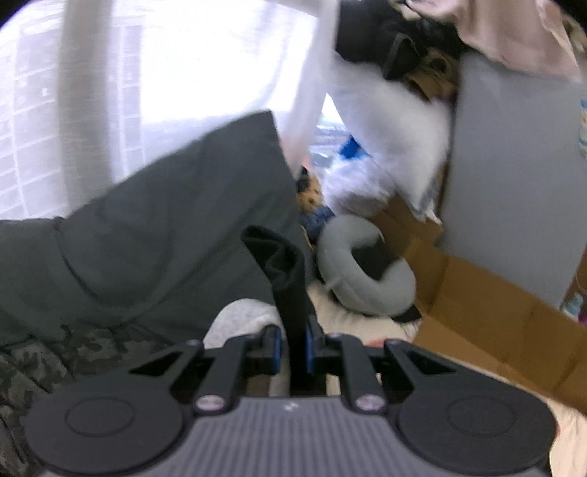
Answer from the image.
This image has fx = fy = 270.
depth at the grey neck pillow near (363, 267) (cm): 63.6
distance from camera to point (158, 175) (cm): 41.7
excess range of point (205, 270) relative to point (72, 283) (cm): 16.3
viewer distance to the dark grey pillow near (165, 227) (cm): 42.3
